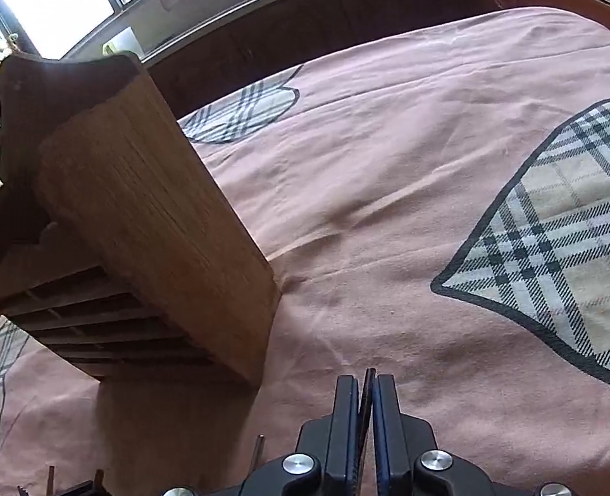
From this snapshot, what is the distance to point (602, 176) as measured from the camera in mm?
154

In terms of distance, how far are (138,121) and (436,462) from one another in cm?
13.7

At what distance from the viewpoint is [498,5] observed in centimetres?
65.6

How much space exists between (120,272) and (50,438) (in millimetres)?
197

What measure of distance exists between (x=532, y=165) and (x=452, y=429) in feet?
0.48

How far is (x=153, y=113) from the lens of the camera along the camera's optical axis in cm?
13.2

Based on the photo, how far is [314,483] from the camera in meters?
0.07

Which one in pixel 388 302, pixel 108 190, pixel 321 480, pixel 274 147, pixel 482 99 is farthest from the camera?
pixel 274 147

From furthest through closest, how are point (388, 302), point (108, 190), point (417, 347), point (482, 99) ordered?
point (482, 99) → point (388, 302) → point (417, 347) → point (108, 190)

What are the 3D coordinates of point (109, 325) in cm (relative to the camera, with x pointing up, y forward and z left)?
(-3.0, 14.8, 8.4)

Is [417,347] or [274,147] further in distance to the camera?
[274,147]

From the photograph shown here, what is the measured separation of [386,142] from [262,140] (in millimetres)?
122

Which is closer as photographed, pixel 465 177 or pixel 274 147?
pixel 465 177

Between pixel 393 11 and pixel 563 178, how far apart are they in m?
1.05

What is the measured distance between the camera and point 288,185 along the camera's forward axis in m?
0.27

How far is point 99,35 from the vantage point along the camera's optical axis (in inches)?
60.37

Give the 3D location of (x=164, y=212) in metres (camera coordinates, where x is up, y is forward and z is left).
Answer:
(0.014, 0.135, 0.051)

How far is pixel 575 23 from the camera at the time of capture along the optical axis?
0.28 meters

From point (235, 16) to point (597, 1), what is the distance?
1000 millimetres

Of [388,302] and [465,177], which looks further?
[465,177]

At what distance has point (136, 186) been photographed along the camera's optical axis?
123 millimetres

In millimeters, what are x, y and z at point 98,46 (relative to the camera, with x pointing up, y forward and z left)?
(1024, 1574, 1068)

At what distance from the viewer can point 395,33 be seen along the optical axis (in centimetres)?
102.9
